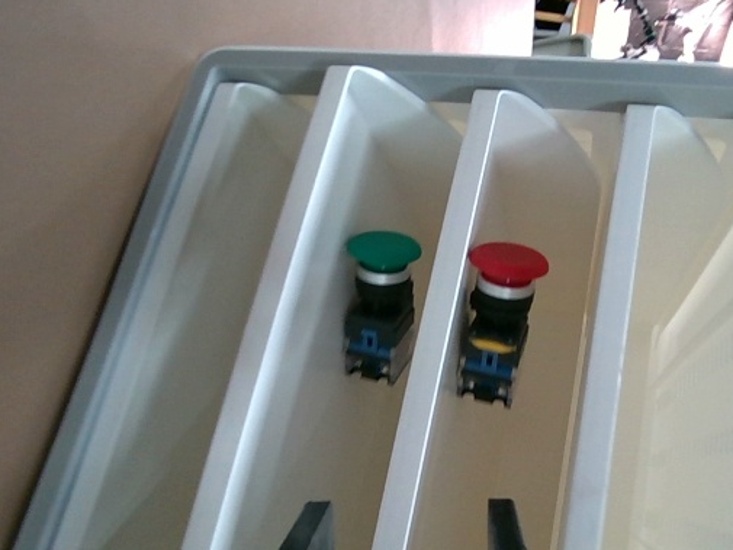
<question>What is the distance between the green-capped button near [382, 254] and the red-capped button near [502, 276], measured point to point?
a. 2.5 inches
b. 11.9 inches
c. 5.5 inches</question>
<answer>a. 2.5 inches</answer>
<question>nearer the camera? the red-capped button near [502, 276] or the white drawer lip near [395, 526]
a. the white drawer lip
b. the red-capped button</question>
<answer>a. the white drawer lip</answer>
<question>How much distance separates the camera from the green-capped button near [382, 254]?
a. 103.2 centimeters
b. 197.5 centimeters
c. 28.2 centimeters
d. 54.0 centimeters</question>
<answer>c. 28.2 centimeters</answer>
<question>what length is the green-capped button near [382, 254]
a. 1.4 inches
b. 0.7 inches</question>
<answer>a. 1.4 inches</answer>
